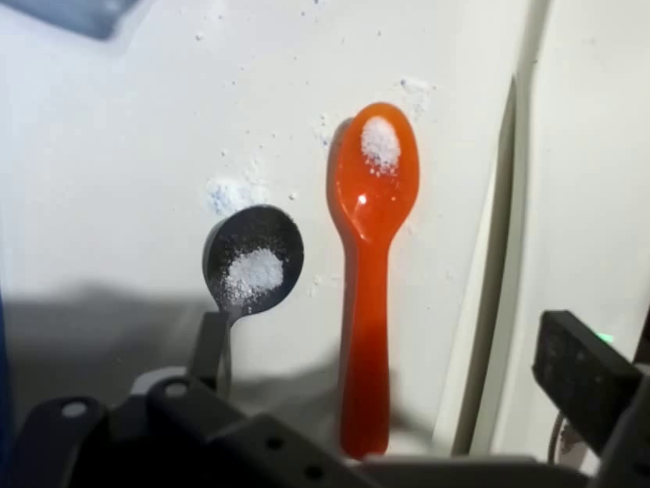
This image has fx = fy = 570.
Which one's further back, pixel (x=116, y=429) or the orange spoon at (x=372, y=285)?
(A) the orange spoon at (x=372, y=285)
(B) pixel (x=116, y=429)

A

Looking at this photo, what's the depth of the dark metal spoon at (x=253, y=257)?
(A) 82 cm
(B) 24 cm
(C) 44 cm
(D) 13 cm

B

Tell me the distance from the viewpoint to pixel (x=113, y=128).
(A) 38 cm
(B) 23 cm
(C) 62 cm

B

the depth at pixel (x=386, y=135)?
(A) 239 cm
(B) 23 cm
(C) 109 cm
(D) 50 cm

B

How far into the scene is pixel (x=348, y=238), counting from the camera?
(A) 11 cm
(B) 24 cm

B

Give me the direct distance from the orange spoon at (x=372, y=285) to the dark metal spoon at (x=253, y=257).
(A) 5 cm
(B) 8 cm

A

